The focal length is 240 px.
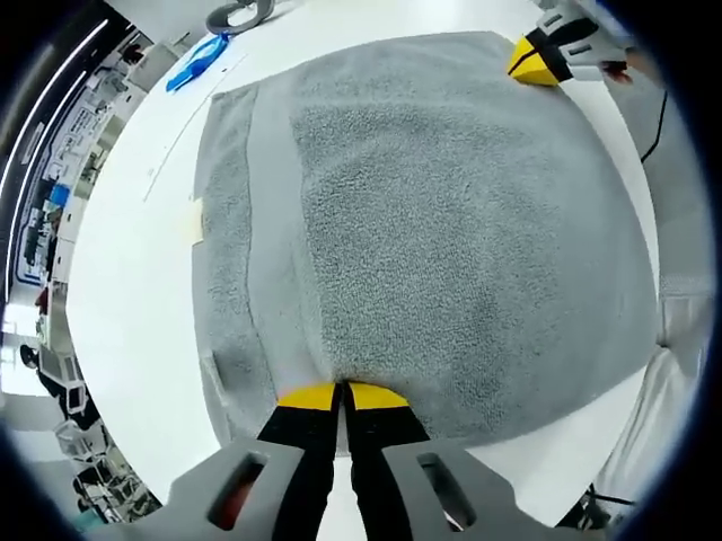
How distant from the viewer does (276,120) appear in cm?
15.6

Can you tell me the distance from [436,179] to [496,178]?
1.51 inches

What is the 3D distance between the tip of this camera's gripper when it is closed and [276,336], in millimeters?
43

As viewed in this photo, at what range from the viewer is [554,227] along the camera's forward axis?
104 mm

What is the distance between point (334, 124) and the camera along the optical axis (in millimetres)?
139

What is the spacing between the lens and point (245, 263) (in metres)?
0.14

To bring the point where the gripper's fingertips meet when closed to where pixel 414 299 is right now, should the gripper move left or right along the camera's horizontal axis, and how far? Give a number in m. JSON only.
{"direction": "right", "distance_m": 0.033}

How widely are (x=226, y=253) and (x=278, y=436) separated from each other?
0.407ft

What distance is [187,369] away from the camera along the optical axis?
14.8cm

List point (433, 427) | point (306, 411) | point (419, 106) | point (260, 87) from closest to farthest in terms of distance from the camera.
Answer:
point (306, 411) → point (433, 427) → point (419, 106) → point (260, 87)

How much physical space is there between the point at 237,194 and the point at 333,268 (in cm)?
9.7

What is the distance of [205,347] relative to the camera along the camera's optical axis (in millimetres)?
138

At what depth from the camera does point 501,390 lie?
98 mm

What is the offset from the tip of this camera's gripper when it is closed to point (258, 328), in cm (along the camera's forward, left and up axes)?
(0.7, 5.3, 1.8)

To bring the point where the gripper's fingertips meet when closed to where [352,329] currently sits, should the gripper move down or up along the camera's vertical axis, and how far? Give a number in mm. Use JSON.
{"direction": "up", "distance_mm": 23}

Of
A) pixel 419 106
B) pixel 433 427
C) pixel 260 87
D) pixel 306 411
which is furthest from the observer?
pixel 260 87

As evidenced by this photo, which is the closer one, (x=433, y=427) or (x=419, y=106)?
(x=433, y=427)

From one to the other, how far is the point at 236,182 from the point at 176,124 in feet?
0.81

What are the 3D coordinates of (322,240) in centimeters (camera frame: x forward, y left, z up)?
(12.8, 1.7, 1.8)

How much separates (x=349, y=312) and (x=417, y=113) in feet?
0.44

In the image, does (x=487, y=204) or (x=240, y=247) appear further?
(x=240, y=247)

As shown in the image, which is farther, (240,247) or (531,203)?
(240,247)

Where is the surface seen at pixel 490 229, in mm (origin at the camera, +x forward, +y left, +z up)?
(111, -73, 24)

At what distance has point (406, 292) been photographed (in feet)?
0.38

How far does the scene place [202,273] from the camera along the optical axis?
0.497ft

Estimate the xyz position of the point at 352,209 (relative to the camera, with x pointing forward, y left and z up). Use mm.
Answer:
(127, 0, 35)

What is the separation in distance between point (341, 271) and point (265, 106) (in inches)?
6.74
